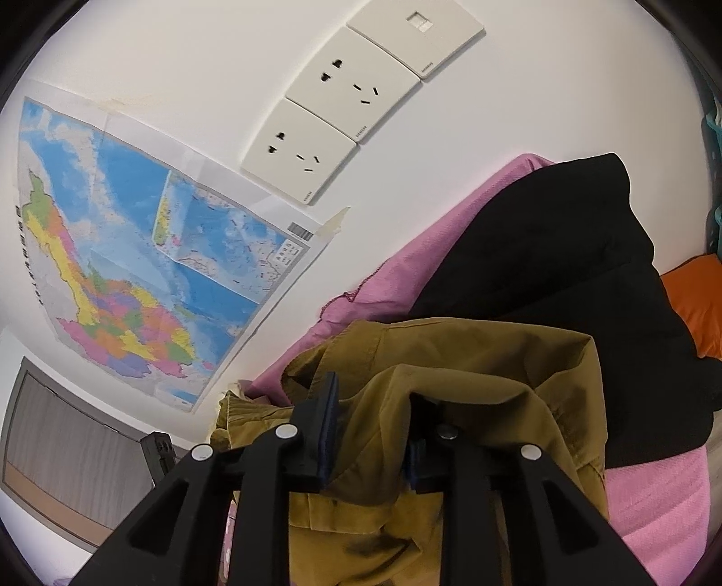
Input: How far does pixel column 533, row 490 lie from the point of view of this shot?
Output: 4.9 cm
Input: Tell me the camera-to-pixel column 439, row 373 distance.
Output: 9.2 cm
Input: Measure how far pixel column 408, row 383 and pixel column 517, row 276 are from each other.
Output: 17.9 cm
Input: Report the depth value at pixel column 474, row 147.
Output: 22.0 cm
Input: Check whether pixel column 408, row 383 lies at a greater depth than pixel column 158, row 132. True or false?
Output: False
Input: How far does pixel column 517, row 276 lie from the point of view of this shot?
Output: 21.2 cm
